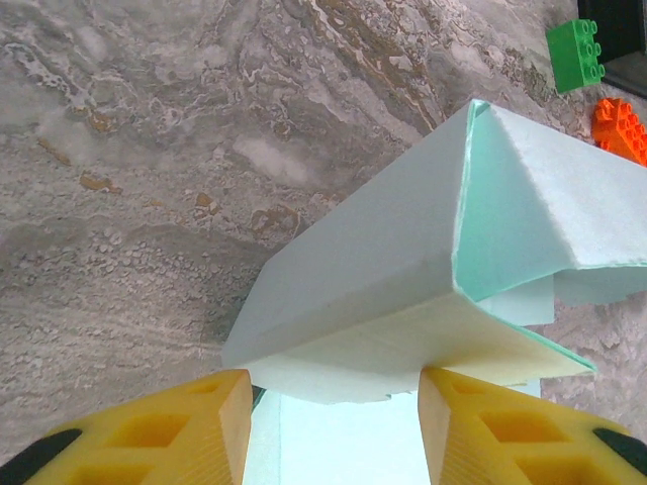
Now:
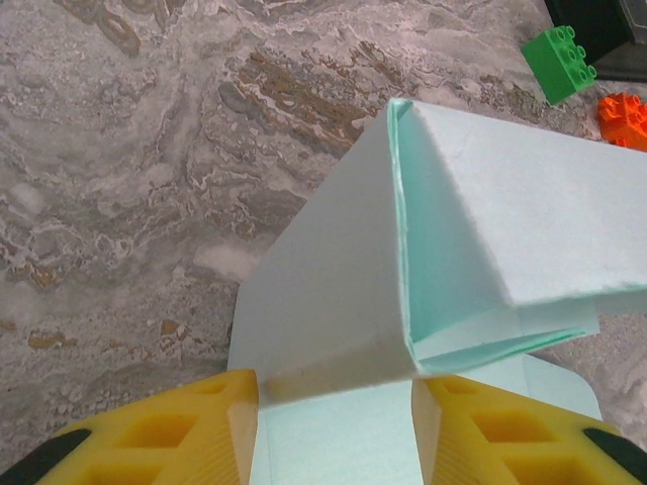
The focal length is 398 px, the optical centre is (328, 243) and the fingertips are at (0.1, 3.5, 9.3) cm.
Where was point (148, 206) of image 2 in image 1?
[200, 83]
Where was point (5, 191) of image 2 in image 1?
[72, 30]
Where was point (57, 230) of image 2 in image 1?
[116, 83]
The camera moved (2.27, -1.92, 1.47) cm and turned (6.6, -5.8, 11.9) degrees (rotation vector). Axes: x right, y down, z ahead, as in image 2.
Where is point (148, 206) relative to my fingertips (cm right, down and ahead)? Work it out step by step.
Same point in image 1: (200, 83)
Lens distortion: small
Without the rotation = (200, 83) rotated by (-6.6, 5.8, -11.9) degrees = (223, 161)
Parallax in x = 223 − 148 = 75 px
Pixels from centre = 223 − 328 = -105 px
Depth = (focal length × move right − pixels from centre × move ahead) / parallax = (398 × 2.27 − (-105) × 1.47) / 75 = (903.46 − (-154.35)) / 75 = 1057.81 / 75 = 14.1 cm
Right of the camera = (x − centre x) × depth / focal length = (148 − 328) × 14.1 / 398 = -6.4 cm
Down from the camera = (y − centre y) × depth / focal length = (206 − 243) × 14.1 / 398 = -1.3 cm
From the fingertips = (right, down, depth) − fingertips = (-6.4, -1.3, 14.1) − (0.1, 3.5, 9.3) = (-6.5, -4.8, 4.8) cm
Would the fingertips close on that exact spot? no
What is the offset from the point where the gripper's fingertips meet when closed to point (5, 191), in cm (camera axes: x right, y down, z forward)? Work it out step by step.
Same point in image 1: (72, 30)
Lens distortion: small
Without the rotation = (72, 30) rotated by (-6.6, 5.8, -11.9) degrees = (106, 142)
Parallax in x = 106 − 5 = 101 px
Pixels from centre = 106 − 328 = -222 px
Depth = (focal length × move right − pixels from centre × move ahead) / parallax = (398 × 2.27 − (-222) × 1.47) / 101 = (903.46 − (-326.34)) / 101 = 1229.8 / 101 = 12.2 cm
Right of the camera = (x − centre x) × depth / focal length = (5 − 328) × 12.2 / 398 = -9.9 cm
Down from the camera = (y − centre y) × depth / focal length = (191 − 243) × 12.2 / 398 = -1.6 cm
From the fingertips = (right, down, depth) − fingertips = (-9.9, -1.6, 12.2) − (0.1, 3.5, 9.3) = (-10.0, -5.1, 2.9) cm
Would the fingertips close on that exact spot? no
